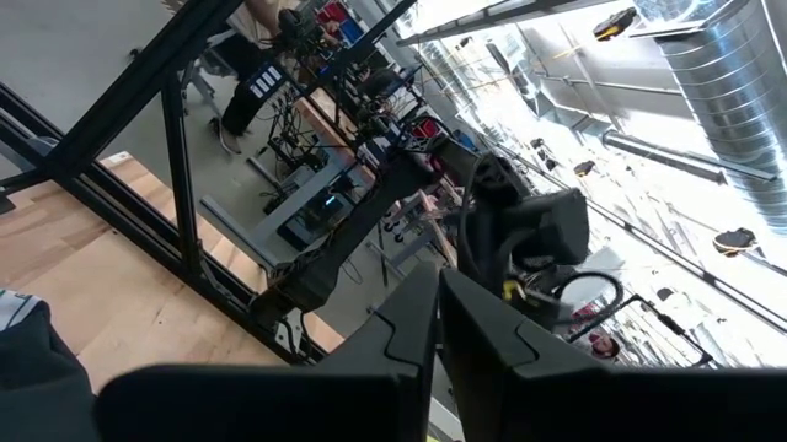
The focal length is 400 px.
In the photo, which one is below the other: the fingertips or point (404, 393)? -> point (404, 393)
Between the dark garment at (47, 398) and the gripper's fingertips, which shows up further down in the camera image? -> the dark garment at (47, 398)
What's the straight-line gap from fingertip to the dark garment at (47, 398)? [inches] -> approx. 12.0 in
